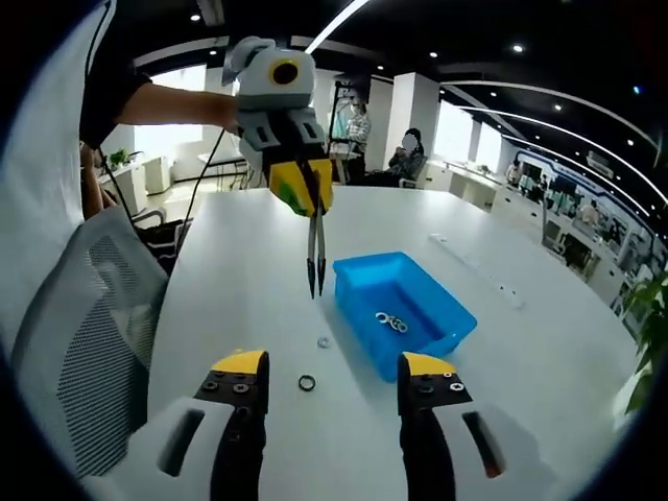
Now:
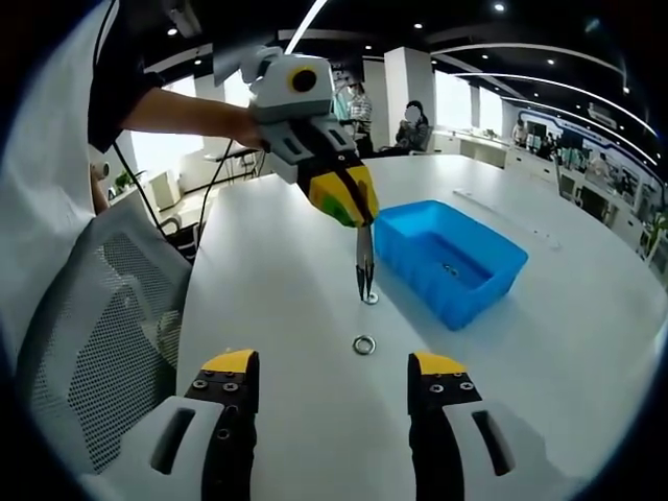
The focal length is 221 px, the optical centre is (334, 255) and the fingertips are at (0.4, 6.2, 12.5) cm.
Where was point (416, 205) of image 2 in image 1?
[382, 256]
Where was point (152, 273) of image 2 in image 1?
[132, 280]
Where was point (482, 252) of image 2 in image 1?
[436, 310]
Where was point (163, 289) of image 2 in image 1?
[141, 297]
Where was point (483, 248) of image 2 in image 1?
[437, 309]
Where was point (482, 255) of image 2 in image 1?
[435, 313]
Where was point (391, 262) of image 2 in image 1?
[345, 309]
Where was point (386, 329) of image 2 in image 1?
[328, 371]
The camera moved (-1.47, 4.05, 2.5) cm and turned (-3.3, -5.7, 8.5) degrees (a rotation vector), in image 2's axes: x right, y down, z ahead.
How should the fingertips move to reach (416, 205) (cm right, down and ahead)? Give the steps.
Match in image 1: (382, 256)
Lens distortion: too large to triangulate
Depth: about 28.6 cm
Right of the camera: about 11.4 cm
Down from the camera: about -7.0 cm
Offset = (right, down, depth) - fingertips = (11.4, -7.0, 28.6) - (0.4, 6.2, 12.5) = (11.0, -13.2, 16.1) cm
Between the fingers? no
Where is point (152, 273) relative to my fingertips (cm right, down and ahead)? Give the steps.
Match in image 1: (132, 280)
Lens distortion: too large to triangulate
Depth: about 22.0 cm
Right of the camera: about -24.3 cm
Down from the camera: about 2.5 cm
Offset = (right, down, depth) - fingertips = (-24.3, 2.5, 22.0) - (0.4, 6.2, 12.5) = (-24.7, -3.7, 9.5) cm
Between the fingers? no
